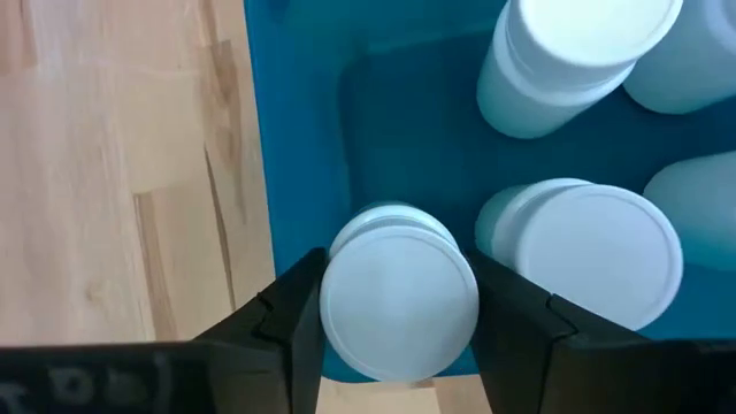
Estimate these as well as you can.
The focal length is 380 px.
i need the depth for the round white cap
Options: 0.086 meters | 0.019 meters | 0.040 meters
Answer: 0.086 meters
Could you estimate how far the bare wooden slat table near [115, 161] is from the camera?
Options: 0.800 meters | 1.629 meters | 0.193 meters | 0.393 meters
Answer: 0.193 meters
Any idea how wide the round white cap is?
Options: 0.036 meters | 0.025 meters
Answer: 0.036 meters
